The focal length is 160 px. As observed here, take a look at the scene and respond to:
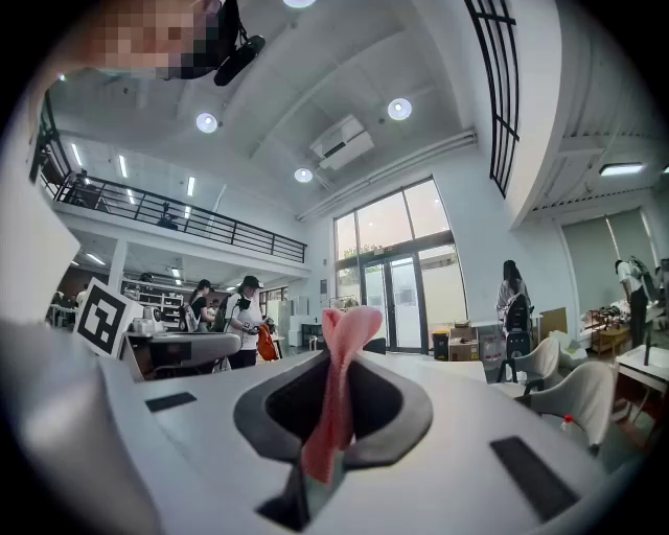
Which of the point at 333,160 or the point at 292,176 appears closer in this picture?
the point at 333,160

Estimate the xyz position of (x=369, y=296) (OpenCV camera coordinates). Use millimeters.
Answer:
(893, 671, 4316)

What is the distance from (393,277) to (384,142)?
13.289ft

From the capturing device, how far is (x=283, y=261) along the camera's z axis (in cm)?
481.6

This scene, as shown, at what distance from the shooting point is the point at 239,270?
509.7cm

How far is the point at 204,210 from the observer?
10.343 feet

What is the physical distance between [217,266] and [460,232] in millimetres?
7057

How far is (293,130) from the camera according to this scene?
3508 millimetres

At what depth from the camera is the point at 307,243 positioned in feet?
19.35

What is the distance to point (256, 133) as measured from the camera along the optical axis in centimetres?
356.1

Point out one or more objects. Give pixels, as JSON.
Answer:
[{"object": "pink cloth", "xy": [337, 398]}]

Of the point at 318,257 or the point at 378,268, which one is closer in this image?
the point at 378,268

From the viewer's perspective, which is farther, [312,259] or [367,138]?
[312,259]

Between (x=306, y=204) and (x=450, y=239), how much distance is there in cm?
522.4

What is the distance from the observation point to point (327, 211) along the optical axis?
18.238 ft

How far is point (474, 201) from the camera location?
8.744ft

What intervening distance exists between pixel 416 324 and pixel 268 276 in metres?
5.09

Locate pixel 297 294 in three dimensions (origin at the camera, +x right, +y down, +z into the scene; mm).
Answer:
(-1492, 819, 5741)
